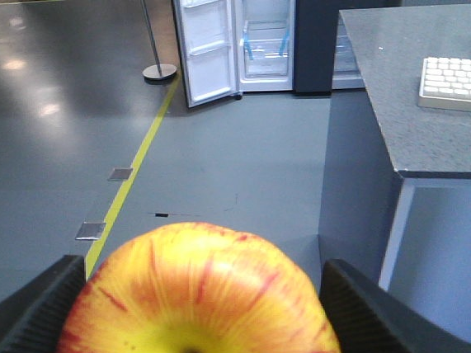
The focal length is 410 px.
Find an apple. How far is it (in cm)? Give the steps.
Pixel: (196, 309)
Endpoints: (72, 309), (322, 309)
Span in pixels = 322 − 72 = 250 px
Physical span ≈ 5.7 cm
Depth = focal length × physical span ÷ span in pixels = 410 × 5.7 ÷ 250 = 9.3 cm
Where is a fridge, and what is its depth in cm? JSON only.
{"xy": [235, 43], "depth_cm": 258.5}
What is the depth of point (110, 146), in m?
2.520
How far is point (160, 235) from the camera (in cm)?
9.9
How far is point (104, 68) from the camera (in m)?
3.557
